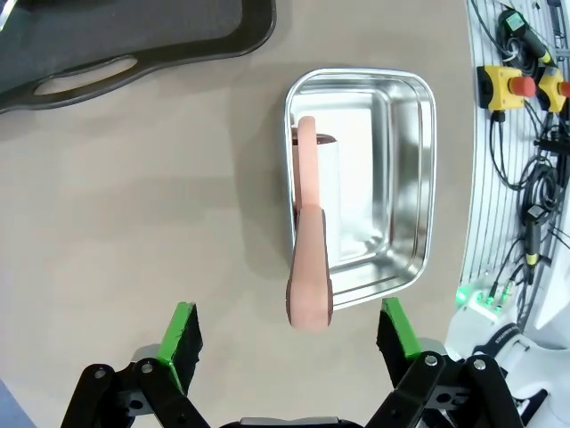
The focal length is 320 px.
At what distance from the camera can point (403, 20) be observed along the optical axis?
25.6 cm

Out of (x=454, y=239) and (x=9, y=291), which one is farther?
(x=454, y=239)

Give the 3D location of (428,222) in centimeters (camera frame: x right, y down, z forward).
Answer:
(12.5, 0.3, 26.2)

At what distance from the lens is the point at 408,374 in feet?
0.283

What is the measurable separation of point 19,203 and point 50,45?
5.17 inches

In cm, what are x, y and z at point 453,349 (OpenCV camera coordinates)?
(38.0, 29.3, 61.6)

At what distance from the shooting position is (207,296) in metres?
0.283

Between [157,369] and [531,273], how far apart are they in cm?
89.2

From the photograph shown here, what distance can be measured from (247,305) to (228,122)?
0.547ft

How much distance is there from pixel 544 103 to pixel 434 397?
2.535 feet

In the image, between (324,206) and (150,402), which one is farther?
(324,206)

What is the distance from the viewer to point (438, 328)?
40.3 cm

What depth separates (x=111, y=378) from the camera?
0.085 metres

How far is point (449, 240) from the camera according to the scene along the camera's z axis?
35.5 centimetres

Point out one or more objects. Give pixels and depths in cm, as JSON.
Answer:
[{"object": "handle", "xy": [308, 267], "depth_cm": 13.5}]

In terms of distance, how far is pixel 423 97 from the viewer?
0.230m

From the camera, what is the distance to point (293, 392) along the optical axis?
35.6 cm
